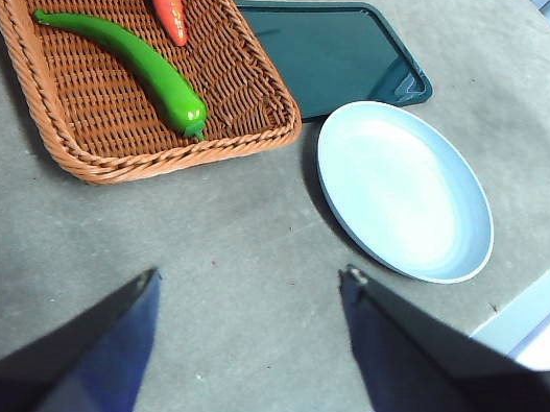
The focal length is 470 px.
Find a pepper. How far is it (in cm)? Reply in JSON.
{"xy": [180, 107], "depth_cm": 35.9}
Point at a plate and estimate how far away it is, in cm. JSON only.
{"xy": [405, 195], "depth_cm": 47.1}
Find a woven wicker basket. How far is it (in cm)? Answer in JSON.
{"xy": [101, 128], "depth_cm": 35.6}
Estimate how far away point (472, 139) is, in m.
0.577
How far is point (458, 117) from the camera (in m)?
0.590
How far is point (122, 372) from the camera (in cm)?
10.1
